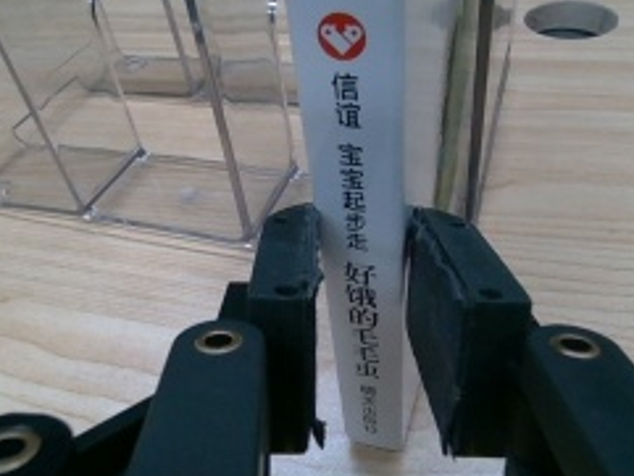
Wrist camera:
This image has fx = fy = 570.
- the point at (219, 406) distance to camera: 2.4 inches
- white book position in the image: (364, 119)
